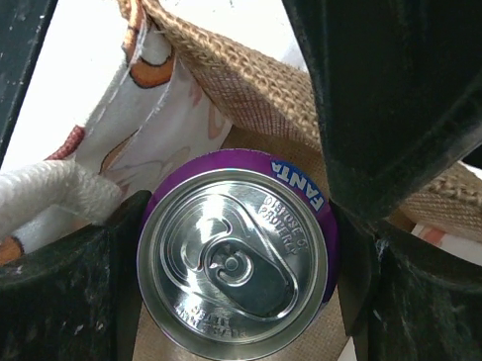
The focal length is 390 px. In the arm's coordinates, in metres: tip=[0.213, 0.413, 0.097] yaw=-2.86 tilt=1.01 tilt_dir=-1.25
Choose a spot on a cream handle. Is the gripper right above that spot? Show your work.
Cream handle: at (32, 193)
Where the gripper would land: (242, 197)
Error right in the picture ≈ -0.040 m
Error up in the picture ≈ 0.000 m
Picture right, in the arm's axes = (cos(yaw), sin(yaw)) = (cos(-2.86), sin(-2.86)) = (-0.961, -0.278)
Picture up, in the arm's axes = (-sin(yaw), cos(yaw)) = (0.278, -0.961)
Move = error right × picture right + error up × picture up = -0.040 × (-0.961, -0.278) + 0.000 × (0.278, -0.961) = (0.038, 0.011) m
Goal = tip + move = (0.213, 0.413) + (0.038, 0.011) = (0.251, 0.424) m
Length of the move = √(0.038² + 0.011²) = 0.040 m
Lined up (within 0.02 m)? 0.040 ≥ 0.02, so no
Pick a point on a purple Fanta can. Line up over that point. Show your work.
Purple Fanta can: at (234, 272)
Where the gripper would land: (242, 197)
Error right in the picture ≈ 0.001 m
Error up in the picture ≈ -0.021 m
Picture right, in the arm's axes = (cos(yaw), sin(yaw)) = (cos(-2.86), sin(-2.86)) = (-0.961, -0.278)
Picture up, in the arm's axes = (-sin(yaw), cos(yaw)) = (0.278, -0.961)
Move = error right × picture right + error up × picture up = 0.001 × (-0.961, -0.278) + (-0.021) × (0.278, -0.961) = (-0.007, 0.020) m
Goal = tip + move = (0.213, 0.413) + (-0.007, 0.020) = (0.206, 0.433) m
Length of the move = √((-0.007)² + 0.020²) = 0.021 m
Lined up already (within 0.02 m)? 0.021 ≥ 0.02, so no
